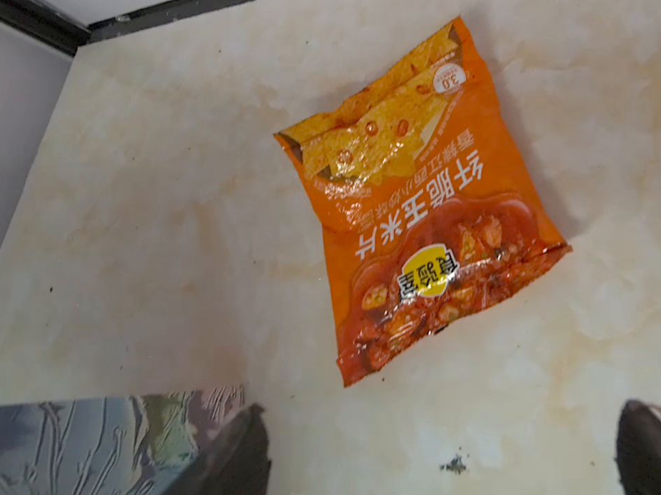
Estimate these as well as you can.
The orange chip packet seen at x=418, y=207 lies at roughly 25.2 cm from the camera.
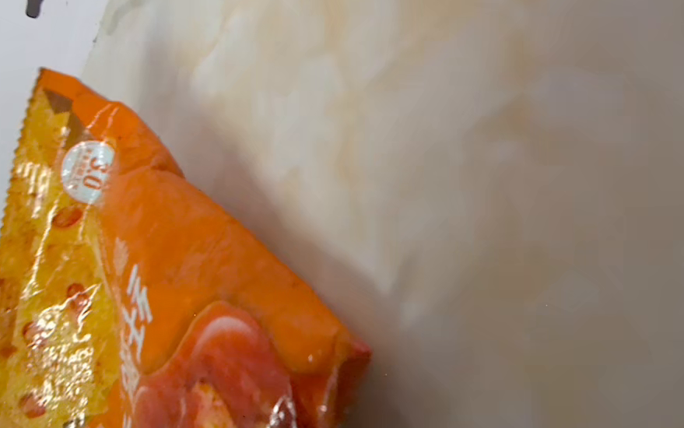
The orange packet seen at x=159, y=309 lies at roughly 12.0 cm from the camera.
